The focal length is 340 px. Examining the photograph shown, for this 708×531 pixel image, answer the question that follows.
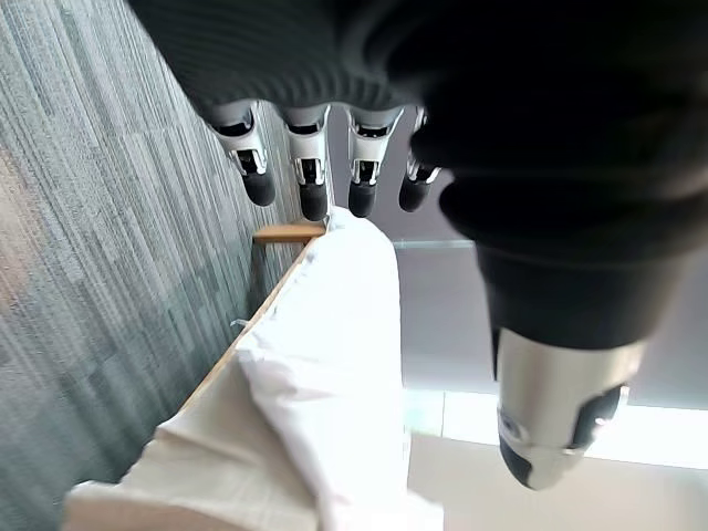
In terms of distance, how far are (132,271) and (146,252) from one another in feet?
0.184

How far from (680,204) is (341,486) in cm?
46.6

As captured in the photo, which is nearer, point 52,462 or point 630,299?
point 630,299

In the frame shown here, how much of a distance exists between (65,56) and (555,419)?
848 mm

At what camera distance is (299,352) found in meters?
0.604

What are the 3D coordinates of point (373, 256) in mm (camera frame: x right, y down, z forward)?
(39, -86, 1014)

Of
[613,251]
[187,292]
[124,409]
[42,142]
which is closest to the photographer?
[613,251]

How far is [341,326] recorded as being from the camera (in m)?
0.691

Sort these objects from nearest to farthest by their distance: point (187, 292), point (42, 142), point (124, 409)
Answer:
point (42, 142) < point (124, 409) < point (187, 292)

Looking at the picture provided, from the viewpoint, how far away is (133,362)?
75.4 cm

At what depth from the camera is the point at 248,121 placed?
0.396ft

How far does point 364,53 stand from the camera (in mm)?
62

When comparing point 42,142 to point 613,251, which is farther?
point 42,142

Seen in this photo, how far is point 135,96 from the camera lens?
72.3cm

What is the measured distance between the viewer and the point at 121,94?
2.266 ft

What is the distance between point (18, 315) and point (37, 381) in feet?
0.374

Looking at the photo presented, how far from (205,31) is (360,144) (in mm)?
89

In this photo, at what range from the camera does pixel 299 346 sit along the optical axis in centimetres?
61.6

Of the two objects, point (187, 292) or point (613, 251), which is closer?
point (613, 251)

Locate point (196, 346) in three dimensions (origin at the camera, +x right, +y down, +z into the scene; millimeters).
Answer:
(-447, 168, 949)

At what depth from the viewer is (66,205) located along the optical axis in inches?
23.73

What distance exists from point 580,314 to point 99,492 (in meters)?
0.544

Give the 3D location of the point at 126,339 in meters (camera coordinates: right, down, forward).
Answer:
(-0.493, 0.114, 0.735)
